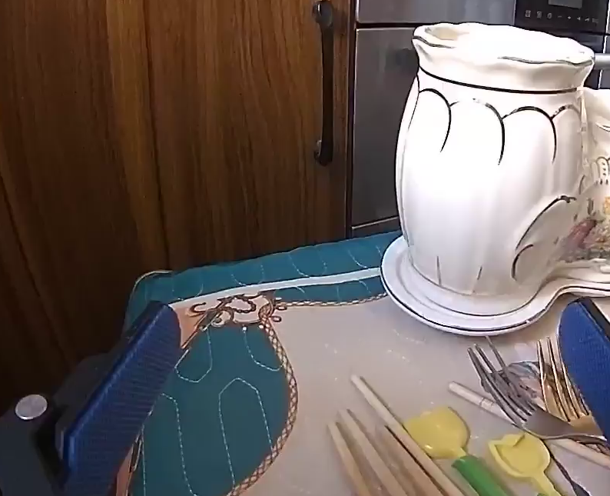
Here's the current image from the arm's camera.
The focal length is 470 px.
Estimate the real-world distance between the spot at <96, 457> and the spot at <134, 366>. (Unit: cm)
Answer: 2.3
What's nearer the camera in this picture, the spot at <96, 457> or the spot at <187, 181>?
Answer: spot at <96, 457>
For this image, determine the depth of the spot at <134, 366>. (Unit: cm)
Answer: 9.0
